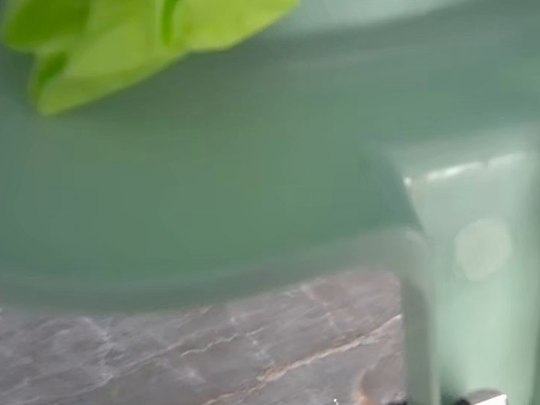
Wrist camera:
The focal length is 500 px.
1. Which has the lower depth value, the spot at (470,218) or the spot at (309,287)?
spot at (470,218)
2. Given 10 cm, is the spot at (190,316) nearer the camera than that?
no
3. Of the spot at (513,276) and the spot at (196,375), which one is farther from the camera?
spot at (196,375)
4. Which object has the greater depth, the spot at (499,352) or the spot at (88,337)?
spot at (88,337)
